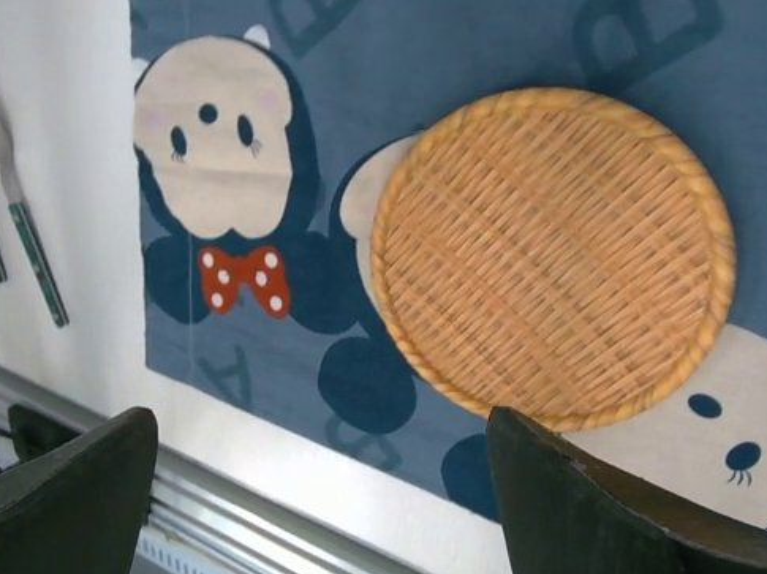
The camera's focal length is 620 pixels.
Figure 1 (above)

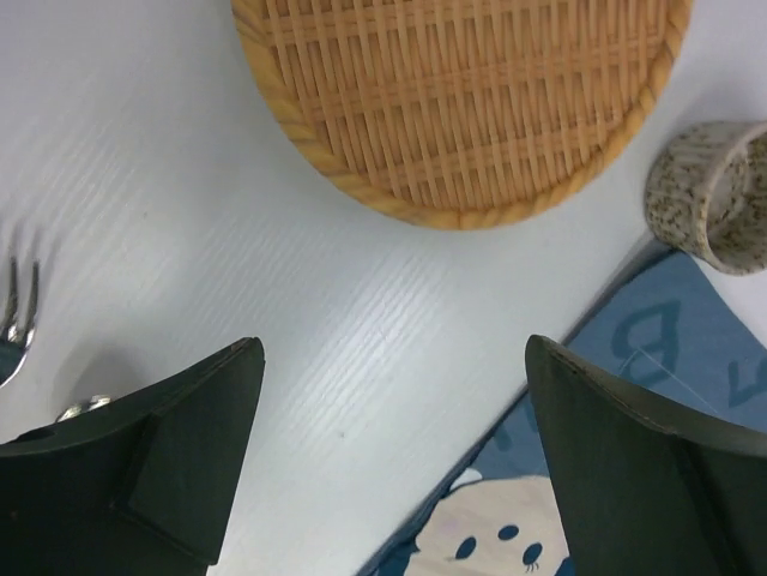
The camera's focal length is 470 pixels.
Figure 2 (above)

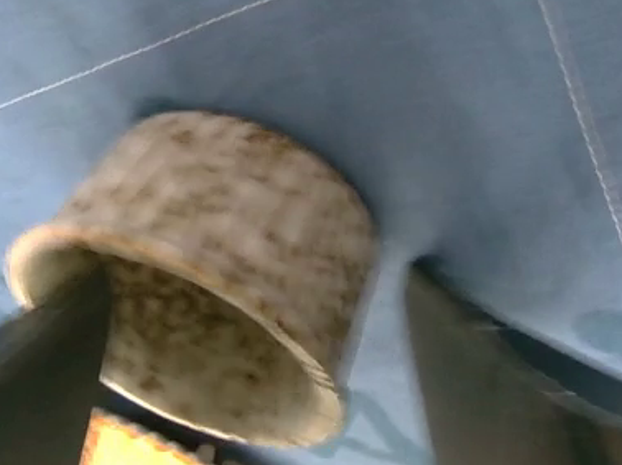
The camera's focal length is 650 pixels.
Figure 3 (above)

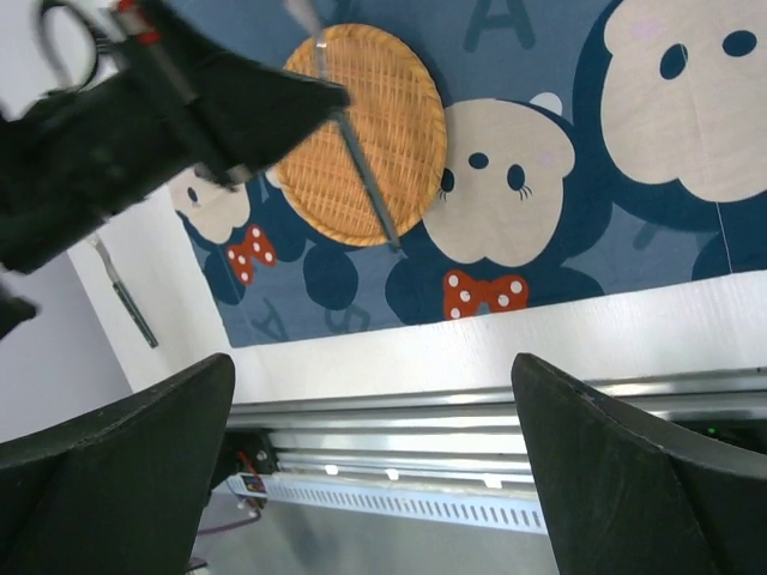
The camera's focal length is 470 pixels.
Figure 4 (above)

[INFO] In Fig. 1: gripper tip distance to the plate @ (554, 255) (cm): 21.4
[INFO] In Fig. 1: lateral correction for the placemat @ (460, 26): right
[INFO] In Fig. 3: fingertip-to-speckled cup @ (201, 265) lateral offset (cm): 0.8 to the left
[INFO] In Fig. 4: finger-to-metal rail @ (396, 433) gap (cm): 38.7
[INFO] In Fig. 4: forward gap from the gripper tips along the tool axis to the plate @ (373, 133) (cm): 27.8
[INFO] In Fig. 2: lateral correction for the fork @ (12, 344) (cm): 15.3 to the left
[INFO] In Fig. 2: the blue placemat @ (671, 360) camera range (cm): 28.3
